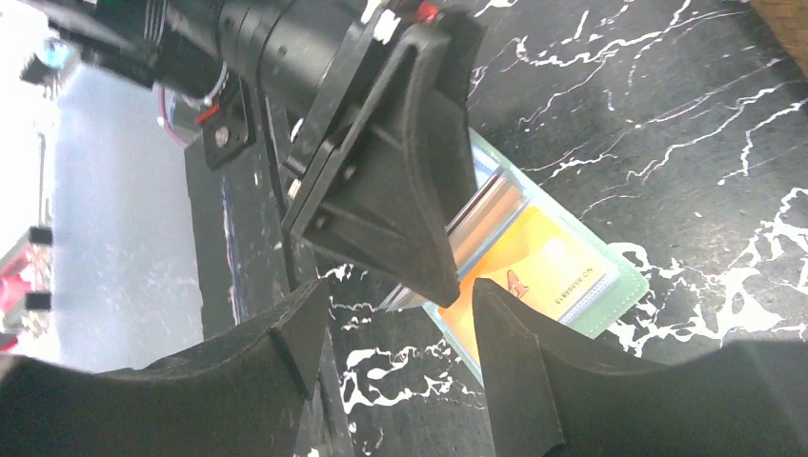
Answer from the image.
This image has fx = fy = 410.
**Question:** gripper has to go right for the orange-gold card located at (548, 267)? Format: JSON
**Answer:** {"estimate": true}

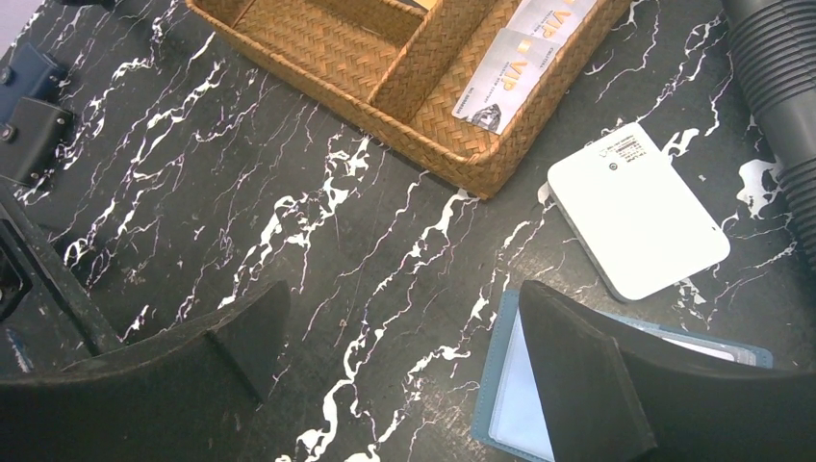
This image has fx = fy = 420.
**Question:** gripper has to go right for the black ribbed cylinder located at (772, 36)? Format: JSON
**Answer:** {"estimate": true}

